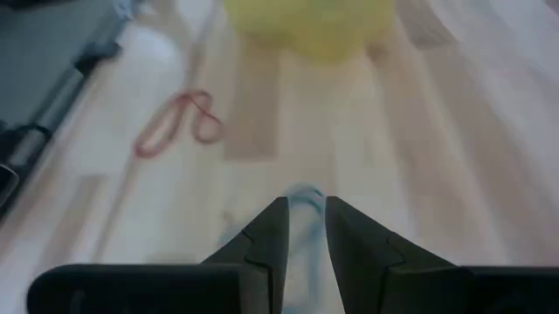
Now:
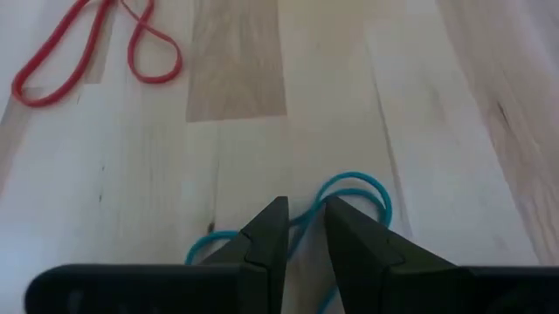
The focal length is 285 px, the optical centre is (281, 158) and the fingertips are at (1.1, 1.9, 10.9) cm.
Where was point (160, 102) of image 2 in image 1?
[208, 153]
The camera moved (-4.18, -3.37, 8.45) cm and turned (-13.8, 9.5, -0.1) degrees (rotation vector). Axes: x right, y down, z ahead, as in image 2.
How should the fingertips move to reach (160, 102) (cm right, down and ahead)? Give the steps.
Same point in image 1: (208, 153)
Lens distortion: small
With the camera's turn undone = (208, 153) rotated by (13.8, -9.5, 0.1) degrees = (151, 80)
Disparity in y = 80 - 102 = -22 px
Pixels from centre = 80 - 158 = -78 px
Depth = (focal length · move down - pixels from centre · move ahead) / disparity = (285 · (-3.37) - (-78) · 8.45) / (-22) = (-960.45 - (-659.1)) / (-22) = -301.35 / (-22) = 13.7 cm
Right of the camera = (x - centre x) · depth / focal length = (160 - 281) · 13.7 / 285 = -5.8 cm
Down from the camera = (y - centre y) · depth / focal length = (102 - 158) · 13.7 / 285 = -2.7 cm
Offset = (right, down, depth) - fingertips = (-5.8, -2.7, 13.7) - (1.1, 1.9, 10.9) = (-6.9, -4.6, 2.8) cm
If I closed now, would that point be between the fingertips? no
